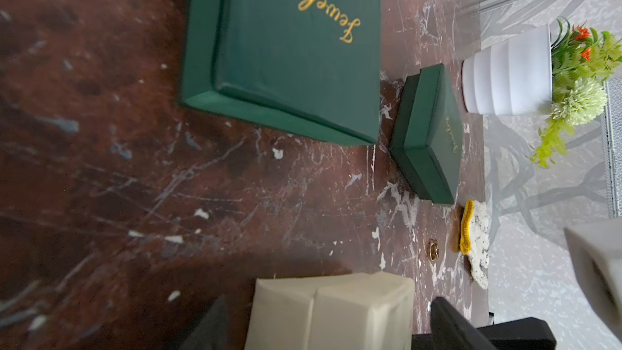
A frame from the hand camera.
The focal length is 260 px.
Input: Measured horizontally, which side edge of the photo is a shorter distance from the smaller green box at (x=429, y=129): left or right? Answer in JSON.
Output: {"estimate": "right"}
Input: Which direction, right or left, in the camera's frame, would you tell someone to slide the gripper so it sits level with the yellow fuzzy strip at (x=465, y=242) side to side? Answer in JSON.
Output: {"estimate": "right"}
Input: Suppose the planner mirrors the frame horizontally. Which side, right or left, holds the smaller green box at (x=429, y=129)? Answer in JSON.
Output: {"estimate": "left"}
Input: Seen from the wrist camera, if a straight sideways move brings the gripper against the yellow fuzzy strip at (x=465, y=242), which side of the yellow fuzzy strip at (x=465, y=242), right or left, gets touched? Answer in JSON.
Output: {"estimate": "left"}
